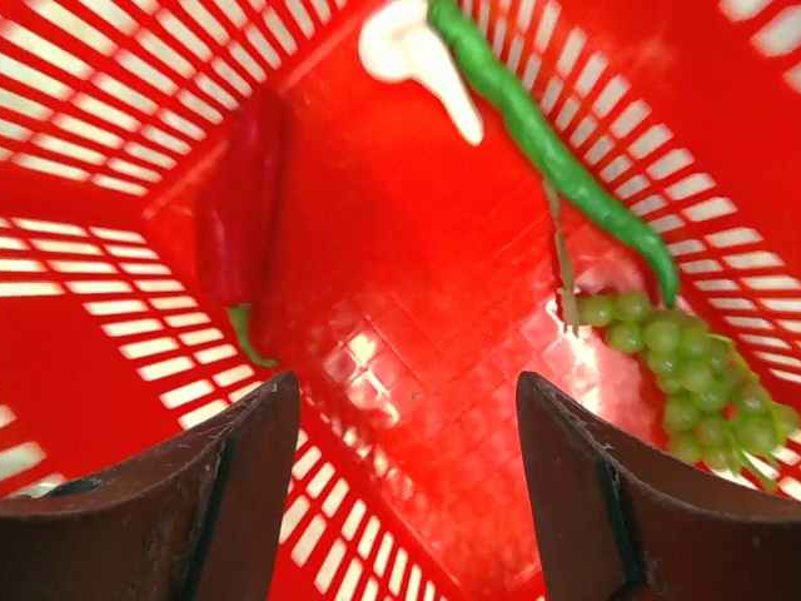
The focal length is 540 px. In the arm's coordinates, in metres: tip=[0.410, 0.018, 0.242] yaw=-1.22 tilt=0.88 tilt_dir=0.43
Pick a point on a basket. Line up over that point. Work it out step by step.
Basket: pixel (747, 112)
Spot straight below the gripper: (445, 339)
Error right in the image ≈ 0.117 m
Error up in the image ≈ 0.091 m
Image right, in the arm's axes = (cos(yaw), sin(yaw)) = (cos(-1.22), sin(-1.22)) = (0.344, -0.939)
Image up, in the arm's axes = (-sin(yaw), cos(yaw)) = (0.939, 0.344)
Move = error right * image right + error up * image up = 0.117 * (0.344, -0.939) + 0.091 * (0.939, 0.344) = (0.126, -0.079) m
Target = tip + move = (0.410, 0.018) + (0.126, -0.079) = (0.536, -0.061) m
Distance to move = sqrt(0.126^2 + (-0.079)^2) = 0.149 m
Already lined up (within 0.02 m)? 0.149 >= 0.02, so no
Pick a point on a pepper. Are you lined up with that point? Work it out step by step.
Pepper: pixel (235, 213)
Spot straight below the gripper: (445, 339)
Error right in the image ≈ -0.132 m
Error up in the image ≈ 0.080 m
Image right, in the arm's axes = (cos(yaw), sin(yaw)) = (cos(-1.22), sin(-1.22)) = (0.344, -0.939)
Image up, in the arm's axes = (-sin(yaw), cos(yaw)) = (0.939, 0.344)
Move = error right * image right + error up * image up = -0.132 * (0.344, -0.939) + 0.080 * (0.939, 0.344) = (0.030, 0.151) m
Target = tip + move = (0.410, 0.018) + (0.030, 0.151) = (0.440, 0.169) m
Distance to move = sqrt(0.030^2 + 0.151^2) = 0.154 m
Lined up (within 0.02 m)? 0.154 >= 0.02, so no
